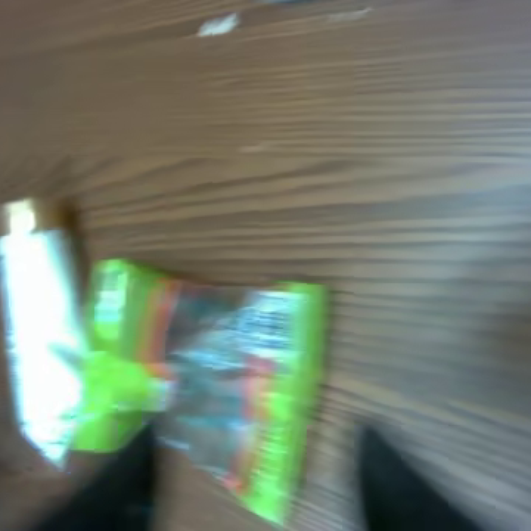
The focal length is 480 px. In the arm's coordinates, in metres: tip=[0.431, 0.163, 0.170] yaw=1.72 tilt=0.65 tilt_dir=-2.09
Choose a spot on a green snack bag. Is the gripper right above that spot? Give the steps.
Green snack bag: at (205, 356)
Where the gripper would land: (431, 318)
Gap right in the picture ≈ -0.125 m
Gap up in the picture ≈ -0.031 m
Picture right, in the arm's axes = (cos(yaw), sin(yaw)) = (cos(1.72), sin(1.72)) = (-0.149, 0.989)
Picture up, in the arm's axes = (-sin(yaw), cos(yaw)) = (-0.989, -0.149)
Move = gap right × picture right + gap up × picture up = -0.125 × (-0.149, 0.989) + (-0.031) × (-0.989, -0.149) = (0.049, -0.119) m
Target = tip + move = (0.431, 0.163) + (0.049, -0.119) = (0.480, 0.044) m
Length of the move = √(0.049² + (-0.119)²) = 0.129 m
Lined up (within 0.02 m)? 0.129 ≥ 0.02, so no
